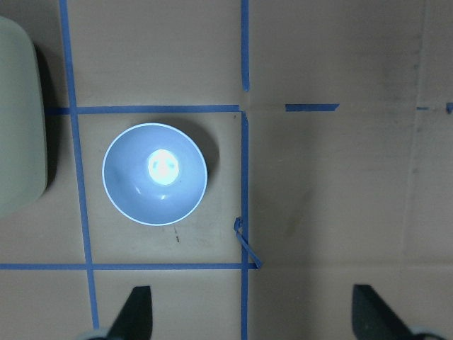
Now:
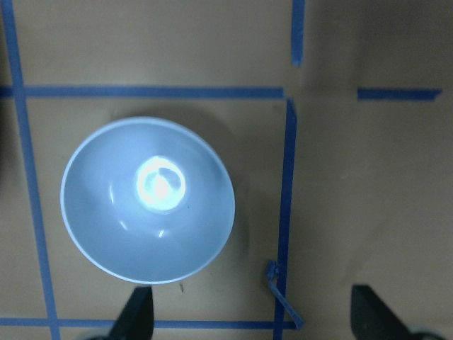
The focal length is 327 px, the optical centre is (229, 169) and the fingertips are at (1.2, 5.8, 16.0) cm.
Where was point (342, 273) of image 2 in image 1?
[285, 226]
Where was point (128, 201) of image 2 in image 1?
[142, 178]
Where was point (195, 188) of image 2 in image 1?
[184, 168]
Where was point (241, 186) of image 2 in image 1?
[214, 167]
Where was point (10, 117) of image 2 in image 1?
[66, 126]
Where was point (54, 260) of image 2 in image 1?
[91, 220]
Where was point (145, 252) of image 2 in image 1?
[153, 208]
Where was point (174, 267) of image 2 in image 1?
[171, 216]
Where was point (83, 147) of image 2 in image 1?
[115, 141]
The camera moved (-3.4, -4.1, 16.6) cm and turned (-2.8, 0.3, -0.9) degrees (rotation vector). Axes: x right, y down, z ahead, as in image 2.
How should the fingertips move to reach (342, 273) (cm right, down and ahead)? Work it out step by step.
Match in image 1: (285, 226)
Lens distortion: small
Corrected for the turn = (285, 226) rotated by (2.8, -0.3, 0.9) degrees = (282, 210)
Parallax in y = 210 - 273 = -63 px
Pixels from centre = 210 - 169 = 41 px
Depth = (focal length * move down - pixels from centre * move ahead) / parallax = (327 * (-4.1) - 41 * 16.6) / (-63) = (-1340.7 - 680.6) / (-63) = -2021.3 / (-63) = 32.1 cm
Right of the camera = (x - centre x) * depth / focal length = (342 - 229) * 32.1 / 327 = 11.1 cm
Down from the camera = (y - centre y) * depth / focal length = (273 - 169) * 32.1 / 327 = 10.2 cm
Offset = (right, down, depth) - fingertips = (11.1, 10.2, 32.1) - (1.2, 5.8, 16.0) = (9.9, 4.4, 16.1) cm
Is that point where the fingertips would close? no
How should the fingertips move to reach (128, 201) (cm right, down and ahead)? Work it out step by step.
Match in image 1: (142, 178)
Lens distortion: small
Corrected for the turn = (142, 178) rotated by (2.8, -0.3, 0.9) degrees = (140, 161)
Parallax in y = 161 - 201 = -40 px
Pixels from centre = 161 - 169 = -8 px
Depth = (focal length * move down - pixels from centre * move ahead) / parallax = (327 * (-4.1) - (-8) * 16.6) / (-40) = (-1340.7 - (-132.8)) / (-40) = -1207.9 / (-40) = 30.2 cm
Right of the camera = (x - centre x) * depth / focal length = (128 - 229) * 30.2 / 327 = -9.3 cm
Down from the camera = (y - centre y) * depth / focal length = (201 - 169) * 30.2 / 327 = 3.0 cm
Offset = (right, down, depth) - fingertips = (-9.3, 3.0, 30.2) - (1.2, 5.8, 16.0) = (-10.5, -2.8, 14.2) cm
Is that point where the fingertips would close? no
